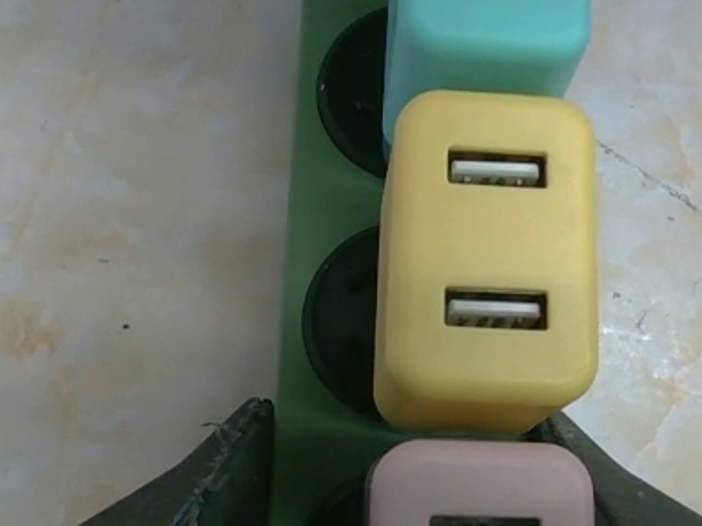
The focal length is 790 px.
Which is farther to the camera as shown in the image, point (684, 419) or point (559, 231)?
point (684, 419)

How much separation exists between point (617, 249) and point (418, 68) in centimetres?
9.8

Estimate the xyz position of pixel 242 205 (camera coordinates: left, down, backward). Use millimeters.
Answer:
(25, -13, -188)

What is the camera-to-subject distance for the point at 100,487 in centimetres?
16.5

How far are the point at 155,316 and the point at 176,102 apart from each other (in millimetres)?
55

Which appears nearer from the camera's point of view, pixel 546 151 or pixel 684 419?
pixel 546 151

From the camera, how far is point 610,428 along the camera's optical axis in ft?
0.55

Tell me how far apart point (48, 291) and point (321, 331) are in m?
0.08

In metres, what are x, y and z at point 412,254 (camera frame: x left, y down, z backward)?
(-0.007, -0.001, -0.093)

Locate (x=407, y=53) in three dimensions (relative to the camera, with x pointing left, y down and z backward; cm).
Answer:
(-0.8, -2.7, -10.5)

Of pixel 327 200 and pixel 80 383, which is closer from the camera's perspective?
pixel 327 200

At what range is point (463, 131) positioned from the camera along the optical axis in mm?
98

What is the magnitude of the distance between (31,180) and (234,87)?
53 mm

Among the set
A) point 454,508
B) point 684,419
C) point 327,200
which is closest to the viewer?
point 454,508

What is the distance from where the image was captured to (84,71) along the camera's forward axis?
0.20 m

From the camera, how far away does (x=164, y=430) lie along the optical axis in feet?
0.56

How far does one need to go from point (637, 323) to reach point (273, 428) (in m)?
0.09

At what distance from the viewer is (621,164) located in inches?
7.57

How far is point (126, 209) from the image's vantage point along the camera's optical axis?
18.8 centimetres

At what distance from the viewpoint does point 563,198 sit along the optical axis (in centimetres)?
9.5

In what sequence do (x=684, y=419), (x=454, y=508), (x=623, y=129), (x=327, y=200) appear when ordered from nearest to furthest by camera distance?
(x=454, y=508)
(x=327, y=200)
(x=684, y=419)
(x=623, y=129)

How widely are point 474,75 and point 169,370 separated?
0.333 ft

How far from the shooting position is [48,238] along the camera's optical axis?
18.5 cm
